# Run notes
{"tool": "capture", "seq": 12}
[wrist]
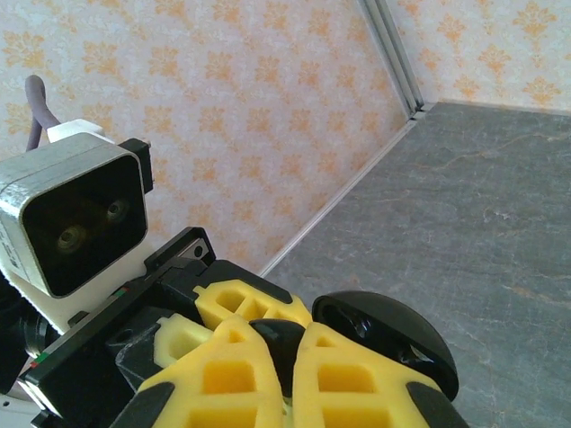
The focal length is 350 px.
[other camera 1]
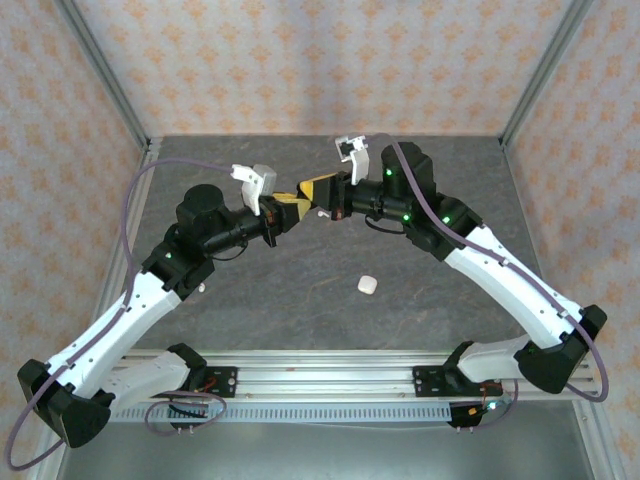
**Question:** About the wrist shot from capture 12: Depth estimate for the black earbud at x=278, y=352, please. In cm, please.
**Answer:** Close to 7.7 centimetres.

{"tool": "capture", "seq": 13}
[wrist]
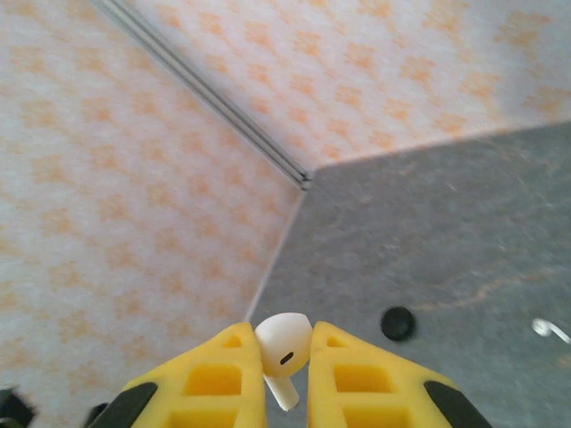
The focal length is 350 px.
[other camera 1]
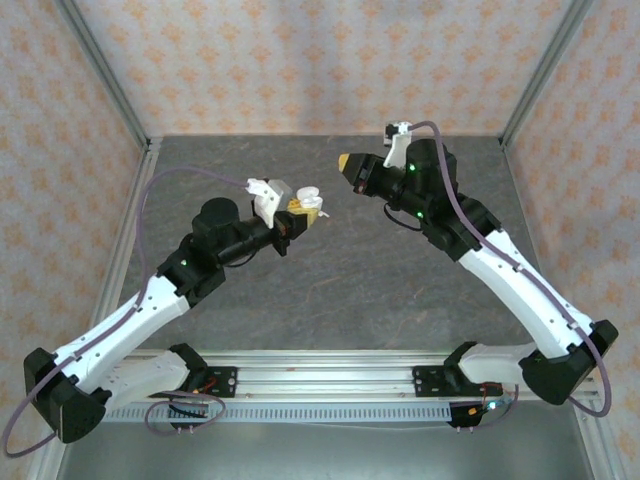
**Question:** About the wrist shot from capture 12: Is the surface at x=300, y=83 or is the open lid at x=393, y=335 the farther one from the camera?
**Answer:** The surface at x=300, y=83 is further.

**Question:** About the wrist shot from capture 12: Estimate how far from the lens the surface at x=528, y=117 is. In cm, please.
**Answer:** Looks like 60.7 centimetres.

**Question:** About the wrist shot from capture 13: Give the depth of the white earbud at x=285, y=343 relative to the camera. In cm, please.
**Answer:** Around 8.7 centimetres.

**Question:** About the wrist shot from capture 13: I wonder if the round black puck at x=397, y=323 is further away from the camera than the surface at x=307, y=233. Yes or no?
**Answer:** No.

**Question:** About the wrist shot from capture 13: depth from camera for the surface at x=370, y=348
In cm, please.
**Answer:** 7.7 centimetres from the camera.

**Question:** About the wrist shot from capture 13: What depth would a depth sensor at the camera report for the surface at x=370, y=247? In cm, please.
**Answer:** 62.9 centimetres or so.

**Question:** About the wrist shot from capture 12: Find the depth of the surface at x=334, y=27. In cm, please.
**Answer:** Around 69.5 centimetres.

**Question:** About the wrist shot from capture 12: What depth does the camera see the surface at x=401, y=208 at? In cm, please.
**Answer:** Depth: 63.4 centimetres.

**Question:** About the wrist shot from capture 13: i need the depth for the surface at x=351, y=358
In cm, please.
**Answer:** Estimated at 7.2 centimetres.

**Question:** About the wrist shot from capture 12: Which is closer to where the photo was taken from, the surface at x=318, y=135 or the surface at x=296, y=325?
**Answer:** The nearer one is the surface at x=296, y=325.

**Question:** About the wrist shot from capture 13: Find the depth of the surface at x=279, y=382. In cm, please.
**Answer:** The depth is 9.6 centimetres.

